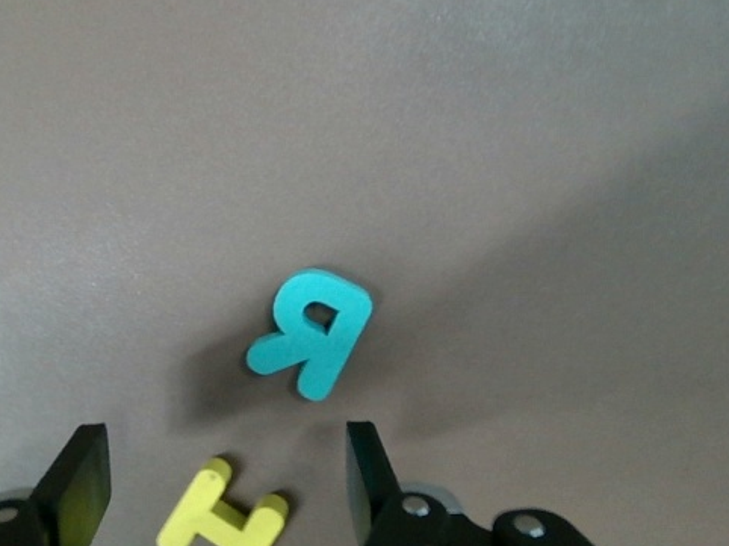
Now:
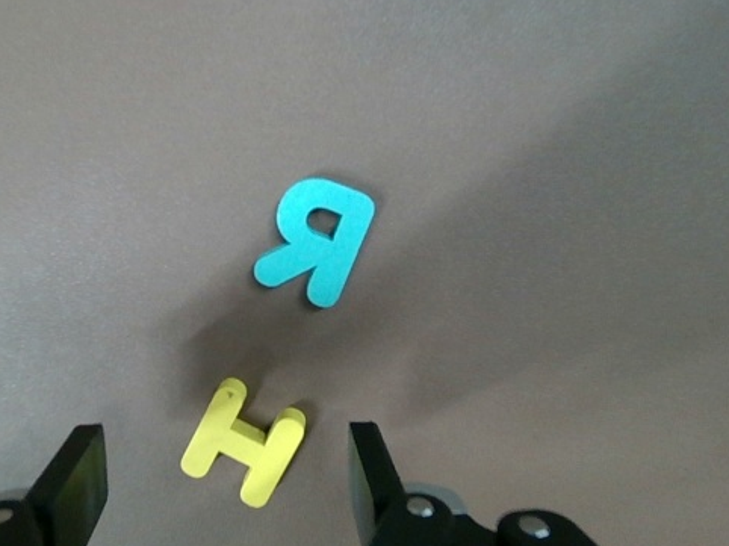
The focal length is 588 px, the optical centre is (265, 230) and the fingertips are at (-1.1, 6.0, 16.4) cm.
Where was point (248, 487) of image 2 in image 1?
out of view
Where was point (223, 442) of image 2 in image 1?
[202, 523]
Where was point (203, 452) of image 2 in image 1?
[181, 532]
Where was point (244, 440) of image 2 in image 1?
[222, 524]
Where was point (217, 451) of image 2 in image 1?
[194, 532]
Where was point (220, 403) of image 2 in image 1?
[201, 483]
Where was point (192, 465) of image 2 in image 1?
[169, 543]
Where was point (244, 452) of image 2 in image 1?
[221, 536]
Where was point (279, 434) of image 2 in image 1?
[258, 522]
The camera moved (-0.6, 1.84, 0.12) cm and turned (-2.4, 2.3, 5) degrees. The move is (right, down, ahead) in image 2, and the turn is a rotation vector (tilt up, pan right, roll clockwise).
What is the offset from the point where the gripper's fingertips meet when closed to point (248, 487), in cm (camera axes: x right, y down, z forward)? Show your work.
Same point in image 1: out of view, so can't triangulate
Estimated depth: about 17.6 cm
Right of the camera = (x - centre x) * depth / focal length = (248 - 265) * 17.6 / 588 = -0.5 cm
Down from the camera = (y - centre y) * depth / focal length = (487 - 230) * 17.6 / 588 = 7.7 cm
Offset = (right, down, depth) - fingertips = (-0.5, 7.7, 17.6) - (-1.1, 6.0, 16.4) = (0.6, 1.7, 1.2) cm
Would closing now pinch that exact spot? no
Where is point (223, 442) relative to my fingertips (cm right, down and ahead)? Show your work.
Same point in image 1: (202, 523)
Lens distortion: small
Without the rotation = (202, 523) rotated by (2.4, -2.3, -5) degrees = (204, 499)
Parallax in y = 499 - 442 = 57 px
Pixels from centre = 499 - 230 = 269 px
Depth = (focal length * move down - pixels from centre * move ahead) / parallax = (588 * 1.84 - 269 * 0.12) / 57 = (1081.92 - 32.28) / 57 = 1049.64 / 57 = 18.4 cm
Right of the camera = (x - centre x) * depth / focal length = (223 - 265) * 18.4 / 588 = -1.3 cm
Down from the camera = (y - centre y) * depth / focal length = (442 - 230) * 18.4 / 588 = 6.6 cm
Offset = (right, down, depth) - fingertips = (-1.3, 6.6, 18.4) - (-1.1, 6.0, 16.4) = (-0.2, 0.6, 2.0) cm
Would closing now pinch that exact spot? no
